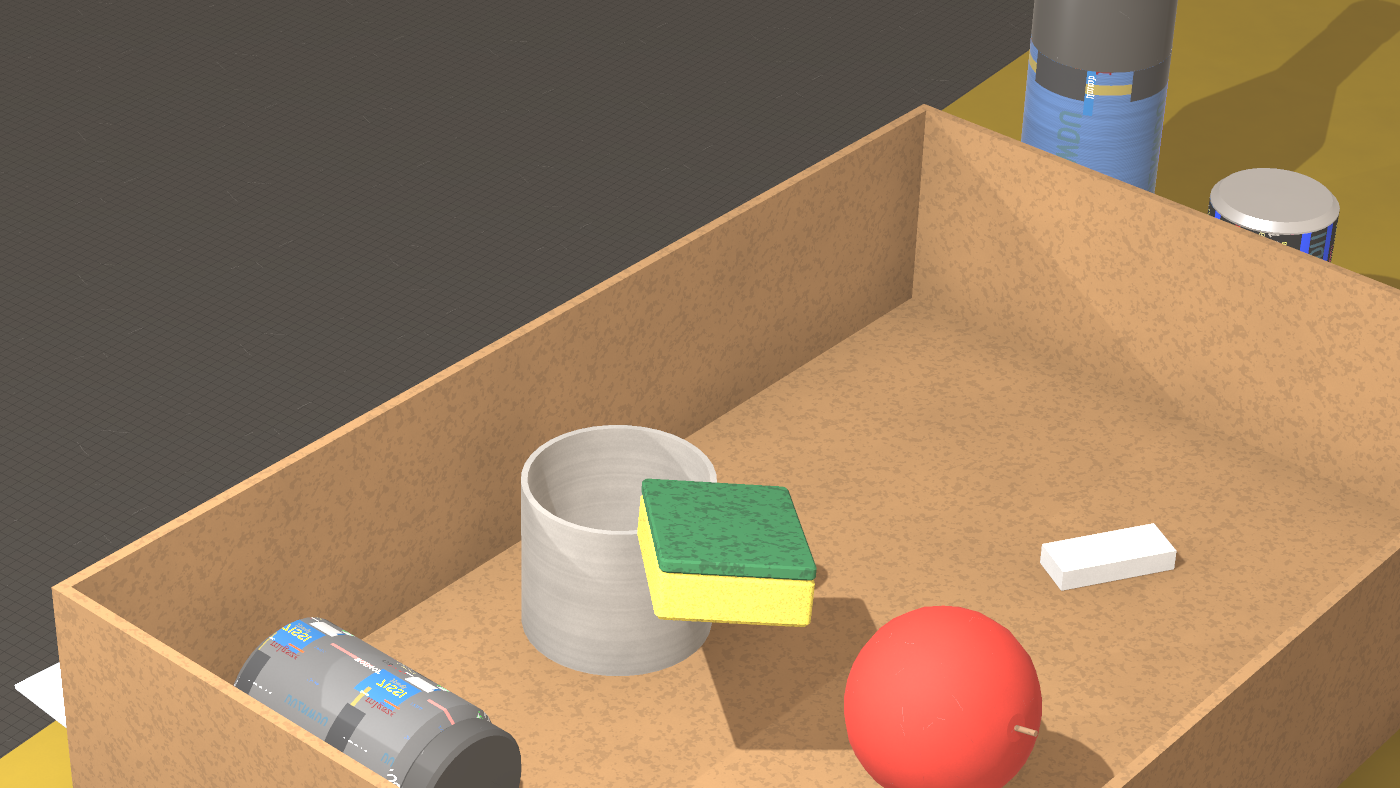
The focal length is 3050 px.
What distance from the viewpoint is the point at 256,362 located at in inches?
117.15

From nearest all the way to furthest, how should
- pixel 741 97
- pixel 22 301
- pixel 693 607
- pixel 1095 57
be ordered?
pixel 693 607 → pixel 1095 57 → pixel 22 301 → pixel 741 97

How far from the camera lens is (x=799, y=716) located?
1382 millimetres

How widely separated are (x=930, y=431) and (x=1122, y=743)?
26.4 cm

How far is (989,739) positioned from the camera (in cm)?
124.2

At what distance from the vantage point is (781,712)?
54.51 inches

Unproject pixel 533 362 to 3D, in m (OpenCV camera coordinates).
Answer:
(-0.079, -0.015, 1.446)

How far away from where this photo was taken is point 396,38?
3.591m

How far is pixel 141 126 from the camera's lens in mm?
3386

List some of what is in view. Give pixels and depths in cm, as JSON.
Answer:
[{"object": "sponge", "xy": [725, 553], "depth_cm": 127.4}]

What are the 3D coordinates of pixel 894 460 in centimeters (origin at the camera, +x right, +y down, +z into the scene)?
(10.0, 3.4, 156.2)

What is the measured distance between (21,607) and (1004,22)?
1.549 meters

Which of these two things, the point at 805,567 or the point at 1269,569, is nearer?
the point at 805,567

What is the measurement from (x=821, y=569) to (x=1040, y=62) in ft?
1.085

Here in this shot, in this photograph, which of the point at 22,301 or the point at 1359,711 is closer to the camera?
the point at 1359,711

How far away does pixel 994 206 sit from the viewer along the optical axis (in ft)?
5.361

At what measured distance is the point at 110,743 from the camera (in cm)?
127.3

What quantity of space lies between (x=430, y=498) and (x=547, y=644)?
0.088 metres
